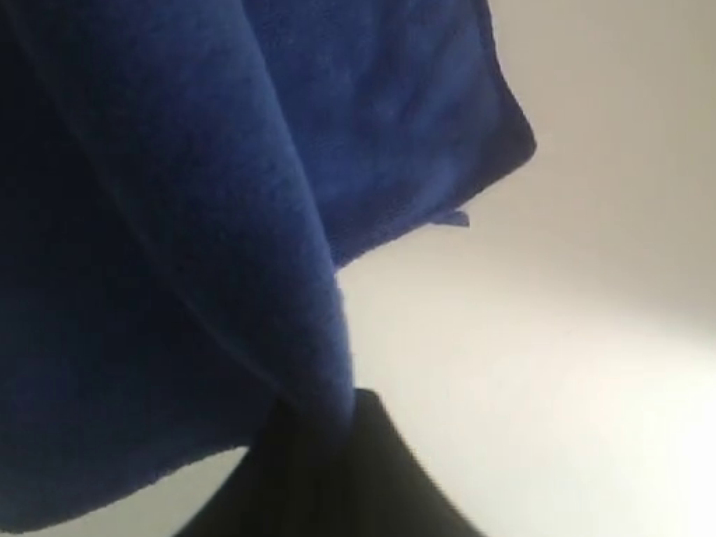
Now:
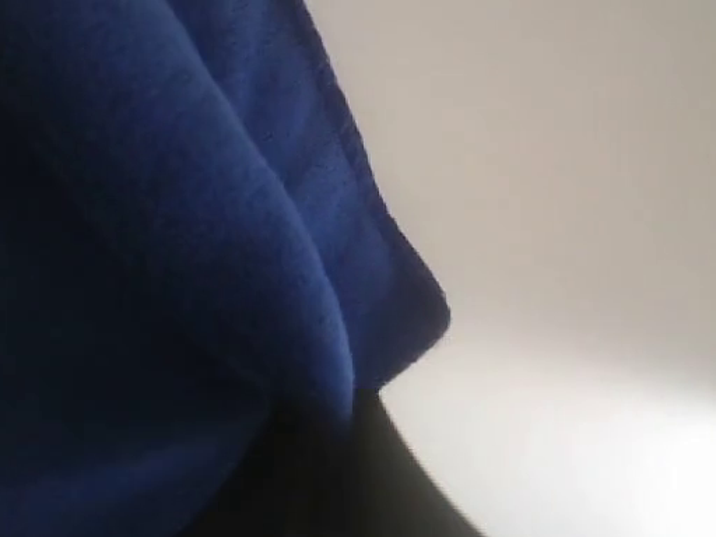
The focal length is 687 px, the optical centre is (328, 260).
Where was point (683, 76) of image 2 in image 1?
out of view
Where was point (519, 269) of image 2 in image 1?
[592, 99]
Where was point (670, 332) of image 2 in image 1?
[682, 175]
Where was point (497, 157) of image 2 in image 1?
[589, 14]
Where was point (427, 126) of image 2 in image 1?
out of view
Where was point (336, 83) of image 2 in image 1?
out of view
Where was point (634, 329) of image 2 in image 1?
[658, 165]
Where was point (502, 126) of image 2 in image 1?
out of view
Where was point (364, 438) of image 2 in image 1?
on the gripper
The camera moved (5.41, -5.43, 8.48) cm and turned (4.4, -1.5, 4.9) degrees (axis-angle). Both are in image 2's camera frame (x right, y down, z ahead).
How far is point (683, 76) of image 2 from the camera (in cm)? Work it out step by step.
Match in image 1: out of view, so can't triangulate
Depth ≈ 23.5 cm
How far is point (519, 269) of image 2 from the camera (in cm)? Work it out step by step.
Match in image 1: (592, 99)
Lens distortion: small
With the camera's turn undone = (592, 99) rotated by (-4.4, 1.5, -4.9) degrees = (596, 130)
Shift in y = 130 − 269 = -139 px
Pixels from centre = 130 − 260 = -130 px
Depth = (focal length × move down − pixels from centre × move ahead) / shift = (687 × (-5.43) − (-130) × 8.48) / (-139) = (-3730.41 − (-1102.4)) / (-139) = -2628.01 / (-139) = 18.9 cm
